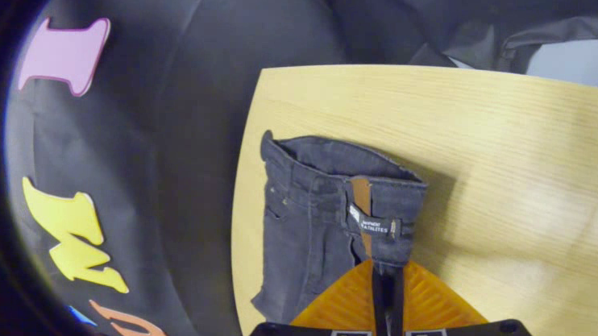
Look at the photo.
Input: how far between point x=420, y=17 and the waist near x=372, y=209
Output: 79.5 cm.
Input: distance camera the waist near x=372, y=209
Output: 14.6 cm.
Input: Can you tell how far point x=420, y=17 is from the camera?
Output: 61.2 cm.
Input: Depth to point x=205, y=250, please.
Output: 62.5 cm.
Input: Is point x=303, y=176 or point x=556, y=60 the nearer one?
Output: Point x=303, y=176.
